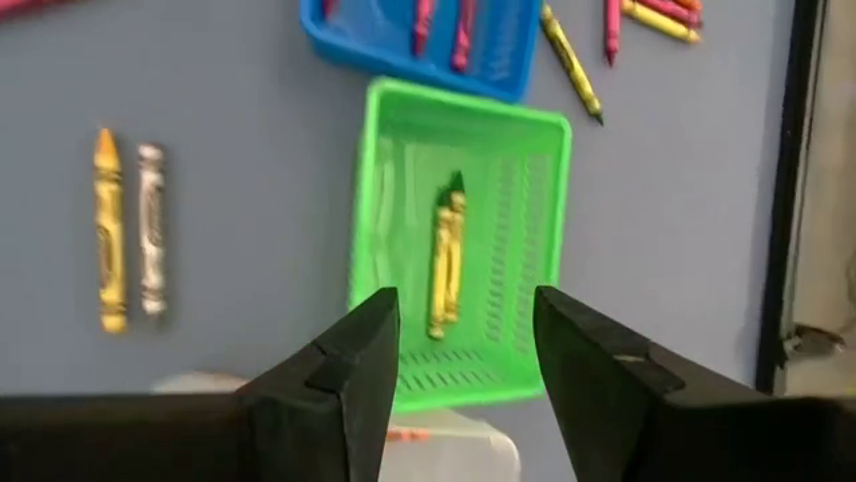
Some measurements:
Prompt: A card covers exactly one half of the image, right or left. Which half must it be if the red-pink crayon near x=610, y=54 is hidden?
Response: Right

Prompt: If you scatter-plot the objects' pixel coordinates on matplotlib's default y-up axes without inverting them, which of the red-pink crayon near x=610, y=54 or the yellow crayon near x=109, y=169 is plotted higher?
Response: The yellow crayon

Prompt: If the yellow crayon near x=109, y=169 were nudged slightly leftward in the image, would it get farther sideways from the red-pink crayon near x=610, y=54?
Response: Yes

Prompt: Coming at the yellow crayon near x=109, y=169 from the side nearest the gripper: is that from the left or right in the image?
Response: Right

